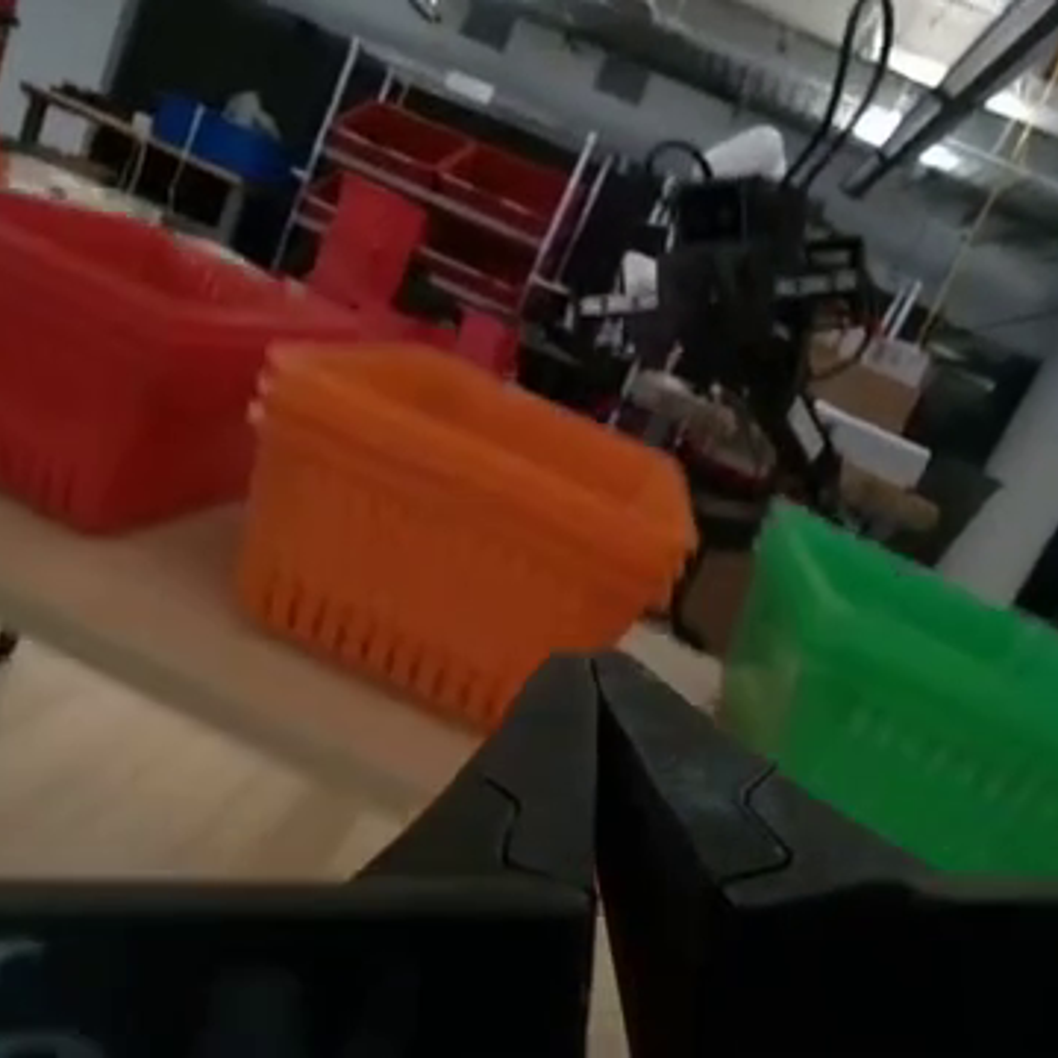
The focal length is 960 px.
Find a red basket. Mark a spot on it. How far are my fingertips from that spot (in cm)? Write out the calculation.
Where the fingertips would meet: pixel (596, 704), depth ≈ 11.0 cm
Red basket: pixel (389, 136), depth ≈ 504.3 cm
Forward = object depth - fingertip depth = 504.3 - 11.0 = 493.3 cm
Right of the fingertips ≈ -64.2 cm
Down from the fingertips ≈ -215.2 cm
Straight-line distance = sqrt(forward^2 + right^2 + down^2) = sqrt(493.3^2 + (-64.2)^2 + (-215.2)^2) = 542.0 cm
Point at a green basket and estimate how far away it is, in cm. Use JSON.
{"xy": [930, 709], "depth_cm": 22.6}
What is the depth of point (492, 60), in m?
4.961
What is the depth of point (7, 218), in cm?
31.1
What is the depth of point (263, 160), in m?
4.958
